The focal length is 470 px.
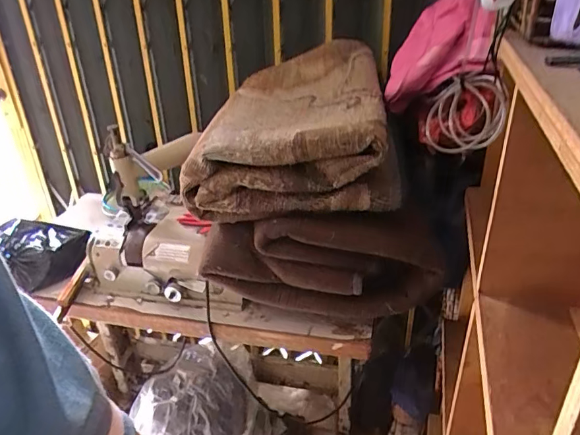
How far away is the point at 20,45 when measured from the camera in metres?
1.357

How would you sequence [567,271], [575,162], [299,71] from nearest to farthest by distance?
[575,162] → [567,271] → [299,71]

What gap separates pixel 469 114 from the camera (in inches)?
33.54

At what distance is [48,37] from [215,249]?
3.001ft

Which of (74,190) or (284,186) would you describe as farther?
(74,190)

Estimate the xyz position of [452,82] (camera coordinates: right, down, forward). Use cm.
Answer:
(29.2, -24.3, 84.3)

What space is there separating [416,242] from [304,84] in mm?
413

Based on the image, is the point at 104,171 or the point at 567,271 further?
the point at 104,171

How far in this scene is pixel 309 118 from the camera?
0.911 metres

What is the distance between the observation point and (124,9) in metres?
1.195

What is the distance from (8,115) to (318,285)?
119.6cm

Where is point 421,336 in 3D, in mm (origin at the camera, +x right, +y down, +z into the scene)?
(442, 400, 1578)

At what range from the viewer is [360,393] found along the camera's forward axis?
1.413 metres

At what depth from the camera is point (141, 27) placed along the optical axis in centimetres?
120.8

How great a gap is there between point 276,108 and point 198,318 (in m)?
0.472

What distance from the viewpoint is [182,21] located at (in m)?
1.157

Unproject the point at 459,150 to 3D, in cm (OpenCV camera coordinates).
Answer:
(28.7, -11.4, 79.7)

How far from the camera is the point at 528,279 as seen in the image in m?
0.566

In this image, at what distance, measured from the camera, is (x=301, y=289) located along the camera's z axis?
864mm

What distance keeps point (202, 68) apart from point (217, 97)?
7.9 centimetres

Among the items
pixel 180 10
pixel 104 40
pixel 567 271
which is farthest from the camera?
pixel 104 40

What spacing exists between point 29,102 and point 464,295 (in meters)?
1.359

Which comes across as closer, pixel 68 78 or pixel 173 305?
pixel 173 305
